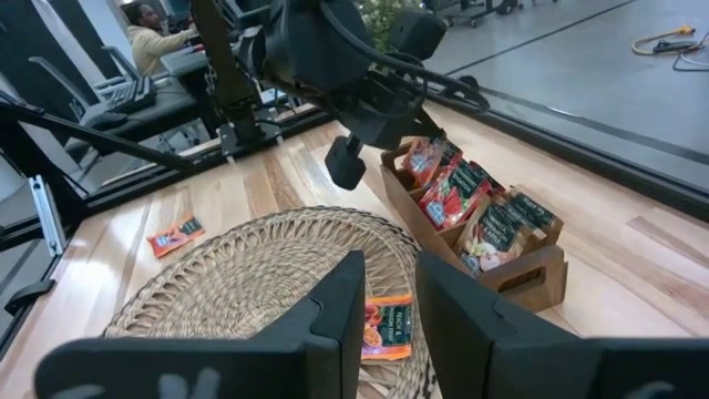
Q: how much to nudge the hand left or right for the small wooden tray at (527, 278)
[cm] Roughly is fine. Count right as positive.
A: 12
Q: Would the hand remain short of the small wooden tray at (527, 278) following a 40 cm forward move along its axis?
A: No.
